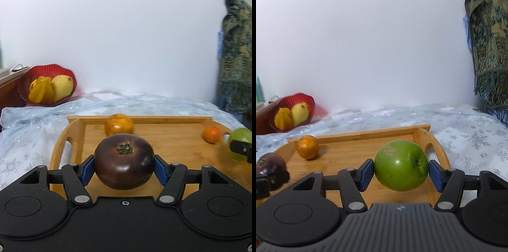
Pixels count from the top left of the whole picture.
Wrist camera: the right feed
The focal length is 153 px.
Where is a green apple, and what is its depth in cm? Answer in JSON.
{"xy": [401, 164], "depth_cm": 11.9}
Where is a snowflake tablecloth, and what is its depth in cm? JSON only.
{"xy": [496, 146], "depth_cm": 29.7}
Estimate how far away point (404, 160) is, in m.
0.120
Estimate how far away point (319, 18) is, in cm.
48.6
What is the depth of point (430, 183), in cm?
20.8
